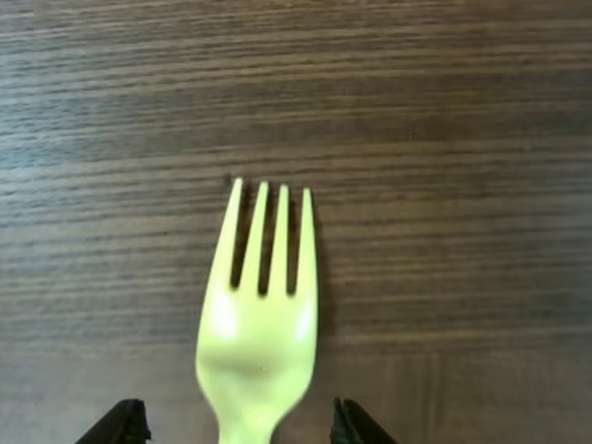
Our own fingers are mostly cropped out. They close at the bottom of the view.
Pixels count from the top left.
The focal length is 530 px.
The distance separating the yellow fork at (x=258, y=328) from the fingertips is 1.0 in.
